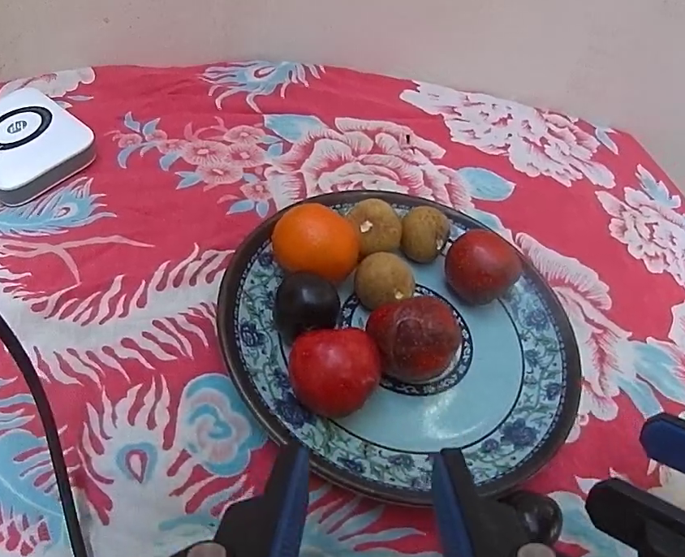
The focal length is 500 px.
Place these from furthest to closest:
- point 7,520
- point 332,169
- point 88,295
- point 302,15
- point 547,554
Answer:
point 302,15, point 332,169, point 88,295, point 7,520, point 547,554

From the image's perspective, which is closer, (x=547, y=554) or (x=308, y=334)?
(x=547, y=554)

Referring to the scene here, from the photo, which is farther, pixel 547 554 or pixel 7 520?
pixel 7 520

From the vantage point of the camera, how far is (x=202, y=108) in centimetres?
28.3

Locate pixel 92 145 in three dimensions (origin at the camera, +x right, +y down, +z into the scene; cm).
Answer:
(-12.8, -7.1, 22.9)

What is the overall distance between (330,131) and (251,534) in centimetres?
24.7

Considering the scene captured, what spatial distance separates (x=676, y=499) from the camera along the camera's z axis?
170 millimetres

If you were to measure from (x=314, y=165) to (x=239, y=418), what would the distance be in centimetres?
14.9

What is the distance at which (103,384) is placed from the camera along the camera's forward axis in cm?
16.1

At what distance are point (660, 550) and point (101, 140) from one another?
30.6cm

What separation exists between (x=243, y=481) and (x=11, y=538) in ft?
0.272

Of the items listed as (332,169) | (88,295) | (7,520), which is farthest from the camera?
(332,169)

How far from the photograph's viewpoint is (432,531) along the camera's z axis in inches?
5.85

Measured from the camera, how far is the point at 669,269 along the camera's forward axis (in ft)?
0.937

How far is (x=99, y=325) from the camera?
17.6 centimetres

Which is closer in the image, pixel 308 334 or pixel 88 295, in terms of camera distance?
pixel 308 334

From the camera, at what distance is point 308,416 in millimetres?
165

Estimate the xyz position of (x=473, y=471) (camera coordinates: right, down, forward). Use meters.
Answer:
(0.045, 0.066, 0.159)

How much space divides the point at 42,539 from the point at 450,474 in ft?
0.415

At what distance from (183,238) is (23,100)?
0.153m

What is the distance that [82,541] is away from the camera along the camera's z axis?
0.124 meters

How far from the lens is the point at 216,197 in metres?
0.233

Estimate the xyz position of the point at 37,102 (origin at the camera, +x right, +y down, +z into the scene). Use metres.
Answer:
(-0.176, -0.107, 0.238)
